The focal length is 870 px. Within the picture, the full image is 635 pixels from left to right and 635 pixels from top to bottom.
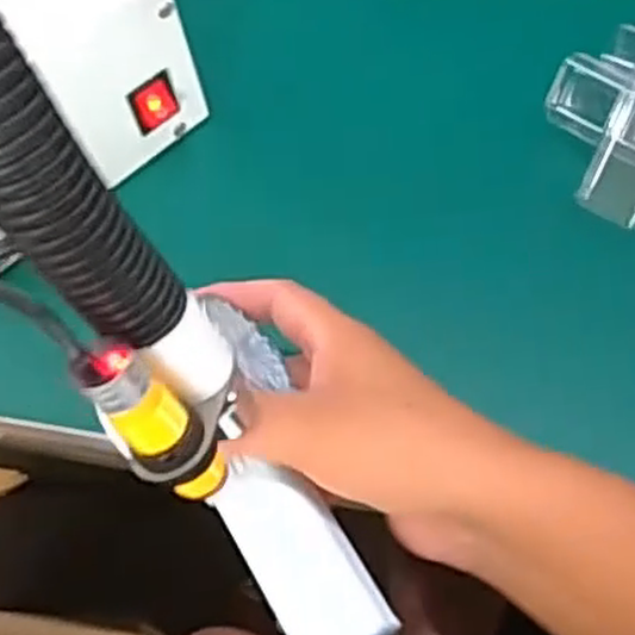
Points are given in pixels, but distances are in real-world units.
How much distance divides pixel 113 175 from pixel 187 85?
6.2 cm

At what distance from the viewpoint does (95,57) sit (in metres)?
0.439

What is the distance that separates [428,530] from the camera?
0.318 m

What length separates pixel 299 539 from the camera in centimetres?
32.4

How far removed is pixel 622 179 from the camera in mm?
440

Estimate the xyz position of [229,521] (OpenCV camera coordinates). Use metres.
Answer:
(-0.031, 0.075, 0.330)

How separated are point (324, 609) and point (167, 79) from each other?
0.933 feet

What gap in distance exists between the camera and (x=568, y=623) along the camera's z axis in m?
0.298

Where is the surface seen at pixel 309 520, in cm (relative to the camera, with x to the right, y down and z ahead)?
(-0.2, 7.4, 32.5)

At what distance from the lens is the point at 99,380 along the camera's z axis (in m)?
0.240

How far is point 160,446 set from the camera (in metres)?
0.265

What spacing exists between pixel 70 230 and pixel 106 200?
0.013 meters

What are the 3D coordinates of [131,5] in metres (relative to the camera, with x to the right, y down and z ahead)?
(-0.086, -0.149, 0.429)

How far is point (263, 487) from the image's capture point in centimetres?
33.1

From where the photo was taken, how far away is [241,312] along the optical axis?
380 millimetres
